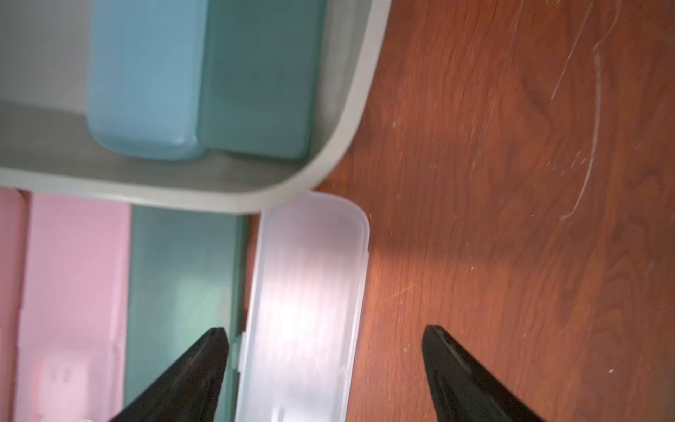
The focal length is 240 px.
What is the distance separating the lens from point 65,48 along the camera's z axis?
0.16 meters

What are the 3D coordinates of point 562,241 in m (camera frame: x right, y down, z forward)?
(0.173, 0.022, 0.176)

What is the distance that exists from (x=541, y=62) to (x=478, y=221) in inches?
4.62

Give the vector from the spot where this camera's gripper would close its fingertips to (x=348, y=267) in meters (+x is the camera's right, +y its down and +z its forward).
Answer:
(0.012, -0.011, 0.078)

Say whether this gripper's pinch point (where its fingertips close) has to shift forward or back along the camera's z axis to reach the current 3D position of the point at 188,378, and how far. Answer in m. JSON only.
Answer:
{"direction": "back", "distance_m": 0.032}

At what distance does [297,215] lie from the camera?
17.1 centimetres

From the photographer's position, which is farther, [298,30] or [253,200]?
[298,30]

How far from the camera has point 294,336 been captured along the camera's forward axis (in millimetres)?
174

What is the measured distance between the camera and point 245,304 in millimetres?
174

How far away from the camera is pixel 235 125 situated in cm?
14.1

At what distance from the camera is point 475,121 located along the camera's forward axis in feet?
0.57

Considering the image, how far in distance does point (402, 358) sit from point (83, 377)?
0.23 metres

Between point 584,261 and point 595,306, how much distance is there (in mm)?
33

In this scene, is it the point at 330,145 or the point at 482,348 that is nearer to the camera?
the point at 330,145

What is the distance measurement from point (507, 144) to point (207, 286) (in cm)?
23.4

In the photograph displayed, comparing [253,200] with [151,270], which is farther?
[151,270]

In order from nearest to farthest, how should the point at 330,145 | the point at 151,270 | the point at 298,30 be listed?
the point at 330,145
the point at 298,30
the point at 151,270

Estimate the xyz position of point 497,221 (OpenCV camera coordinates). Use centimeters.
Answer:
(12.4, 0.8, 17.6)

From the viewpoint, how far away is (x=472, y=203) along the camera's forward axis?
0.573ft

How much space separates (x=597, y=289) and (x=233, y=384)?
0.28 metres

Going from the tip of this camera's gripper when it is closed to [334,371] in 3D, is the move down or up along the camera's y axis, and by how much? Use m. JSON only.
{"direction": "down", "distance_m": 0.061}

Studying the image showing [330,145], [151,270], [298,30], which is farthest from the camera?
[151,270]

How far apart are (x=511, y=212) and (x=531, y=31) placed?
123 mm

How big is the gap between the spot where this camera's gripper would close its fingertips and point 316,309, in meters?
0.08

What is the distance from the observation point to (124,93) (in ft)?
0.47

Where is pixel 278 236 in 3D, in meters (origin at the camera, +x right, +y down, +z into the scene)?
(-0.038, 0.018, 0.172)

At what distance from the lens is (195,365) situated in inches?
2.65
